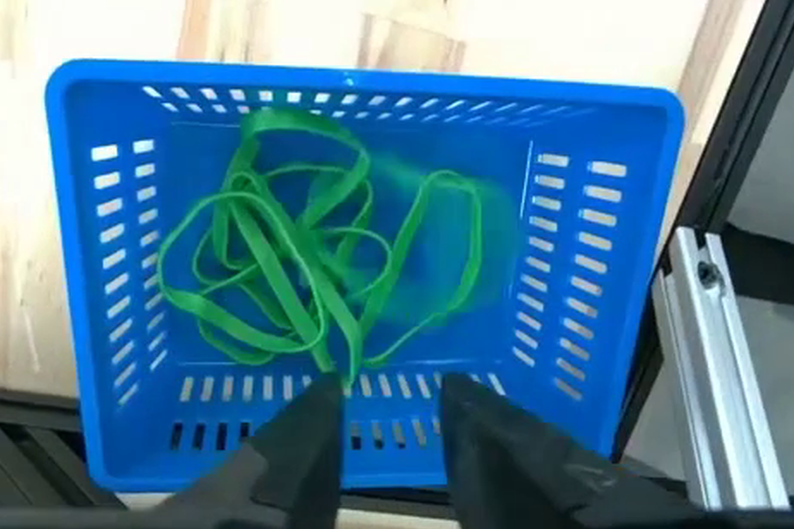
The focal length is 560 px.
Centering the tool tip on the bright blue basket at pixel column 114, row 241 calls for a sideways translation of 2.8 inches left.
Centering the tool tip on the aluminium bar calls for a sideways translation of 4.5 inches right.
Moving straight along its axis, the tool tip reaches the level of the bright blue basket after 1.9 inches.
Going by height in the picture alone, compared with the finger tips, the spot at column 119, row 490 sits lower.
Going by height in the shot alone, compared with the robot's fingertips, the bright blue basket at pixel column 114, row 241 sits higher.
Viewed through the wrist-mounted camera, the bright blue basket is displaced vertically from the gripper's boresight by 0.7 inches up.
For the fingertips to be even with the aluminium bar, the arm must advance 2.9 inches.
